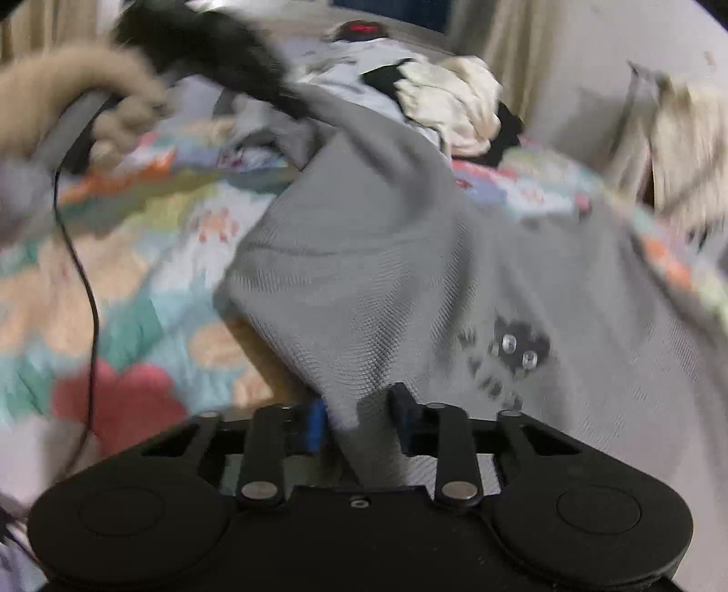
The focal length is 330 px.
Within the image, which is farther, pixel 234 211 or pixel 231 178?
pixel 231 178

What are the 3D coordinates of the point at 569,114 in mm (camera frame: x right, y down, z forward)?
(1020, -966, 1183)

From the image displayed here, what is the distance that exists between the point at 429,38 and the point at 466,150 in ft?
3.27

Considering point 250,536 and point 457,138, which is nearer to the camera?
point 250,536

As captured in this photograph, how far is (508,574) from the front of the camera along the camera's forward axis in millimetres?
34

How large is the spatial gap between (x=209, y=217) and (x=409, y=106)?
0.29m

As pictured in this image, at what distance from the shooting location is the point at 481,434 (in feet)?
0.28

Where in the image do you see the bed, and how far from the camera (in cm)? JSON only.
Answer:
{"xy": [136, 283], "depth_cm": 21.6}

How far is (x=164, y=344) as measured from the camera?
0.616 feet

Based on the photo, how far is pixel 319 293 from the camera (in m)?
0.16

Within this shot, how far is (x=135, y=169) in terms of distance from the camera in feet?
1.19

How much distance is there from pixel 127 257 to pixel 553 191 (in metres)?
0.67

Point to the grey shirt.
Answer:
[409, 254]

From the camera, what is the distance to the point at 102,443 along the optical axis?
0.14m

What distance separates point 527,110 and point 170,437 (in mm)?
1651

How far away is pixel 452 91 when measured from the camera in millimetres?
406

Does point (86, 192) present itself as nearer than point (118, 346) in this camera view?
No

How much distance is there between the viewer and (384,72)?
39.6 centimetres

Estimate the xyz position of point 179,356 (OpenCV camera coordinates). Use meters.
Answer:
(-0.108, 0.026, 0.183)
